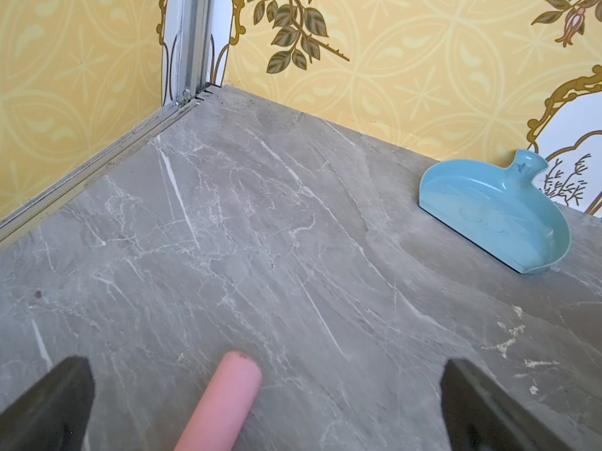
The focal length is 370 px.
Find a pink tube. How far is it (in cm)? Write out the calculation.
Location: (210, 433)
Endpoints: (185, 427), (230, 449)
Size in the image = sqrt((230 - 185)**2 + (449 - 427)**2) = 50 px
Actual size ~ 2.3 cm
Distance from the camera = focal length * actual size / size in the image = 370 * 2.3 / 50 = 17.0 cm
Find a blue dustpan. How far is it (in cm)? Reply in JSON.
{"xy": [485, 200], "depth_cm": 41.4}
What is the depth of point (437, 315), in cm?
27.8
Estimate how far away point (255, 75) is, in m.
0.544
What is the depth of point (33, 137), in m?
0.330
